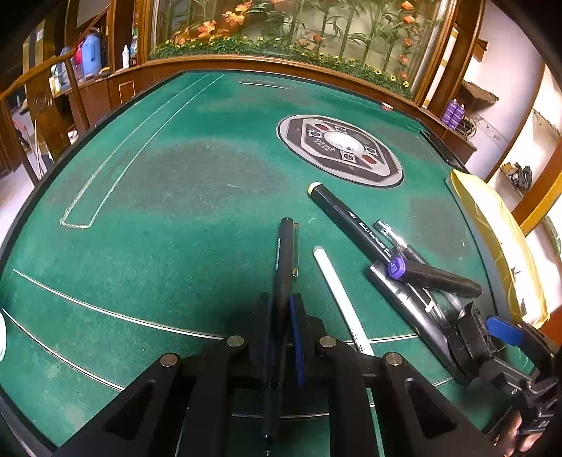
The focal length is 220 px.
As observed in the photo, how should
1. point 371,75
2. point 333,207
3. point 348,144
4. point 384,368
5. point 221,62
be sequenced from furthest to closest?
point 371,75 → point 221,62 → point 348,144 → point 333,207 → point 384,368

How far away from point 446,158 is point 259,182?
49.2 cm

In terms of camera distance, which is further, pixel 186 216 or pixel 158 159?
pixel 158 159

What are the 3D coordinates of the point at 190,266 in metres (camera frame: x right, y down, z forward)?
(-0.059, 0.016, 0.136)

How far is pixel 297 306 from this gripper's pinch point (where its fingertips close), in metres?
0.03

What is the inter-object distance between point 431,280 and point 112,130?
43.8 cm

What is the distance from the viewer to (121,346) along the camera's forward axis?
95mm

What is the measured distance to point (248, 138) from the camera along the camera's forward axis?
24.1 cm

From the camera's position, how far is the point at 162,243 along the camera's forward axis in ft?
0.47

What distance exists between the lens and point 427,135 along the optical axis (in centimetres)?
44.7

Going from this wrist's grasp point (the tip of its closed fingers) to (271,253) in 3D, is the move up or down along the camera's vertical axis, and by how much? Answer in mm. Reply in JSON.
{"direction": "up", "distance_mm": 27}

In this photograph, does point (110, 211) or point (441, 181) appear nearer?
point (110, 211)

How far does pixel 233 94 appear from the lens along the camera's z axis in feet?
1.13

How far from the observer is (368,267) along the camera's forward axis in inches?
6.32

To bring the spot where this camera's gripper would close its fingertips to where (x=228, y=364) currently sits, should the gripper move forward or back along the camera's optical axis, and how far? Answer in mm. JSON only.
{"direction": "back", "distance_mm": 64}

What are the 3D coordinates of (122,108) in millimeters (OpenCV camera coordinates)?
(-290, -249, 265)

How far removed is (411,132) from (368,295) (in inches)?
20.46

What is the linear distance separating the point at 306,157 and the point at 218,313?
7.64 inches

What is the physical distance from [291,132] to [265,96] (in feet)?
0.54

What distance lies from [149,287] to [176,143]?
0.18m

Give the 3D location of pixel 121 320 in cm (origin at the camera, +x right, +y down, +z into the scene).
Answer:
(-9.9, 4.9, 10.4)

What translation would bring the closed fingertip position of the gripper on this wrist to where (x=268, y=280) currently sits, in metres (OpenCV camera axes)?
(-0.006, -0.010, 0.010)

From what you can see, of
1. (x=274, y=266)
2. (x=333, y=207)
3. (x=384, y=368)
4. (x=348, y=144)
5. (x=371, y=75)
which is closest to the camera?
(x=384, y=368)

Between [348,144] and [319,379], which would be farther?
[348,144]

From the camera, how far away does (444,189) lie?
285mm

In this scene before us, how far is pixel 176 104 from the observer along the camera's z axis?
0.963ft

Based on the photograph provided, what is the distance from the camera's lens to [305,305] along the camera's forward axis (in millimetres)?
134
